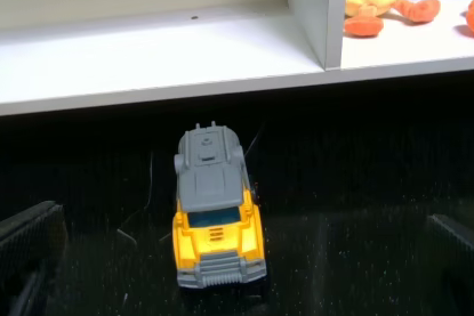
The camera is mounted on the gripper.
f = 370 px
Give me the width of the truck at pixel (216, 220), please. 4.9 cm.
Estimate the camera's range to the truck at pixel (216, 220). 22.9 cm.
